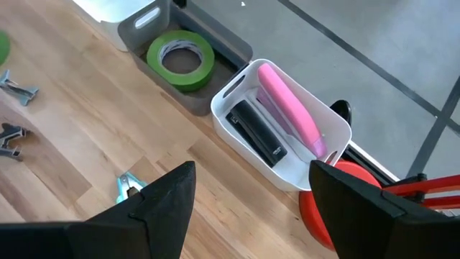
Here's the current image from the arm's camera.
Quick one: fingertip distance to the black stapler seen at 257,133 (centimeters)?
The distance separating the black stapler seen at 257,133 from the fingertips is 27.1cm.
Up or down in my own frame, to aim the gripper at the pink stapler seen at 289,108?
In gripper coordinates, the vertical direction toward the pink stapler seen at 289,108 is down.
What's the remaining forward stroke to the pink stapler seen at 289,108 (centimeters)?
To be level with the pink stapler seen at 289,108, the gripper must still advance 25.9cm.
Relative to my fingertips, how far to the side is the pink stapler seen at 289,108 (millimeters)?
The side offset from the fingertips to the pink stapler seen at 289,108 works out to 76mm to the right.
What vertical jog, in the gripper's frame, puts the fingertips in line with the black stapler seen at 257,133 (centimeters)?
In gripper coordinates, the vertical correction needed to align with the black stapler seen at 257,133 is 8.2cm down.
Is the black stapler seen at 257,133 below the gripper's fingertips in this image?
No.
